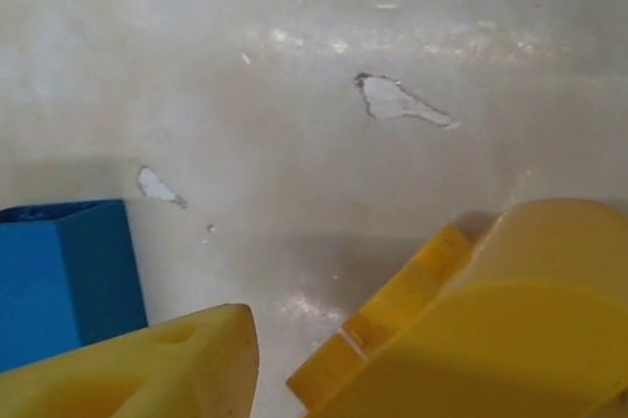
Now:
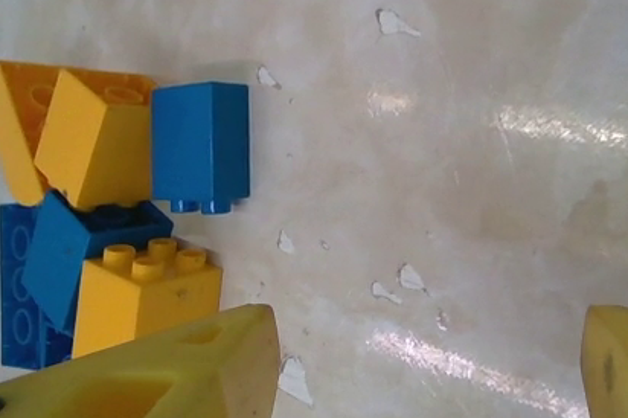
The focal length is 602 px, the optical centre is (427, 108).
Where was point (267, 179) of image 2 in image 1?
hidden
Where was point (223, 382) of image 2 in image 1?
on the gripper
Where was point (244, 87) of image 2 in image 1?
[117, 205]
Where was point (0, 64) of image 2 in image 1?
out of view
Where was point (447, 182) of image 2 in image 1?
hidden
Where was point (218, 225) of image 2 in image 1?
hidden
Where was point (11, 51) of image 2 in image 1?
out of view
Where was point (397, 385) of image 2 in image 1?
out of view
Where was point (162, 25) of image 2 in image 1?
out of view
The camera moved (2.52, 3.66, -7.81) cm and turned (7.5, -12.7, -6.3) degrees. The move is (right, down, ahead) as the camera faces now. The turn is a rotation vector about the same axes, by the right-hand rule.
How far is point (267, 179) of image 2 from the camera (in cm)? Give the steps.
Same point in image 1: hidden, so can't triangulate
Estimated depth ≈ 19.7 cm
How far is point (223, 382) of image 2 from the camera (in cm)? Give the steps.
Same point in image 1: it moves with the camera, so can't triangulate
Estimated depth ≈ 7.0 cm
